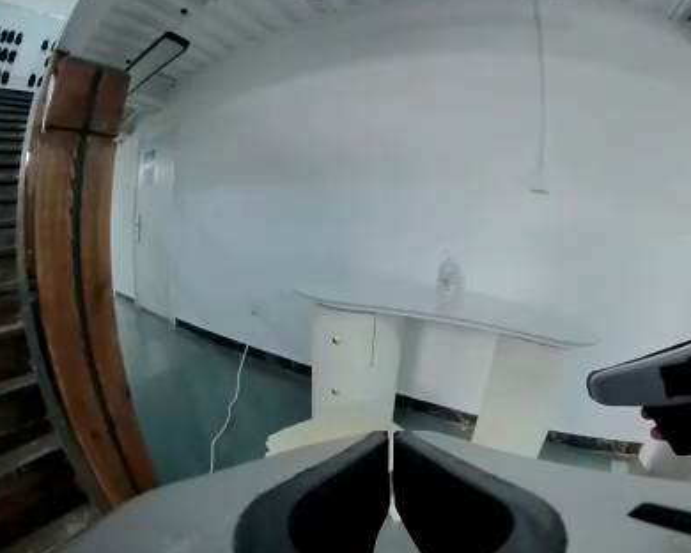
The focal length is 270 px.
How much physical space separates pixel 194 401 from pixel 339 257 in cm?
113.5

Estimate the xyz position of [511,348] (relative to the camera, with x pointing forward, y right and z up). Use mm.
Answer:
(762, 546, -235)

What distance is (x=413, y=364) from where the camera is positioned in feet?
4.39

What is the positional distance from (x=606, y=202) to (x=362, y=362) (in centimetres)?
130.0

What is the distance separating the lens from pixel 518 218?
1065 millimetres

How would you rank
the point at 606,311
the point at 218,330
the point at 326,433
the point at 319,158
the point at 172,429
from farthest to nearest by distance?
the point at 218,330 → the point at 319,158 → the point at 172,429 → the point at 606,311 → the point at 326,433

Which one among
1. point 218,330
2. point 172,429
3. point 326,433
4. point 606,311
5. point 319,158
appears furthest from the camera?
point 218,330

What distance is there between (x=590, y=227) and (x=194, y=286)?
2.67 m

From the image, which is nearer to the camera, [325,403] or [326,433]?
[326,433]

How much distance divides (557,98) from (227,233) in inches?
84.17

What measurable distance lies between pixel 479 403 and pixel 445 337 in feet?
1.33

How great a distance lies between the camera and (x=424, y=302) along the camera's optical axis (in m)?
0.94

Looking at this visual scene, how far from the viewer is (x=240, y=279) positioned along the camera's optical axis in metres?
1.86

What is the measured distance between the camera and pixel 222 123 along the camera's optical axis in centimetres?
188.6

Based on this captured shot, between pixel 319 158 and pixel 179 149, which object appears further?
pixel 179 149

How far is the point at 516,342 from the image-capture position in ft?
2.44

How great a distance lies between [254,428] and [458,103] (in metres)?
1.87

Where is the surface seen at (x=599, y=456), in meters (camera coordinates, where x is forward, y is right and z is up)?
(0.813, 1.271, -0.909)

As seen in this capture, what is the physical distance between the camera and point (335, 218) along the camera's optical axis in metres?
1.49

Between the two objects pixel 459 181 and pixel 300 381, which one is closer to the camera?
pixel 459 181

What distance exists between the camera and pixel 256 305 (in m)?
1.81

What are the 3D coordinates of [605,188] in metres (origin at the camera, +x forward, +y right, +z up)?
(0.862, 1.153, 0.435)

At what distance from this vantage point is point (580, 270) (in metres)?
0.94
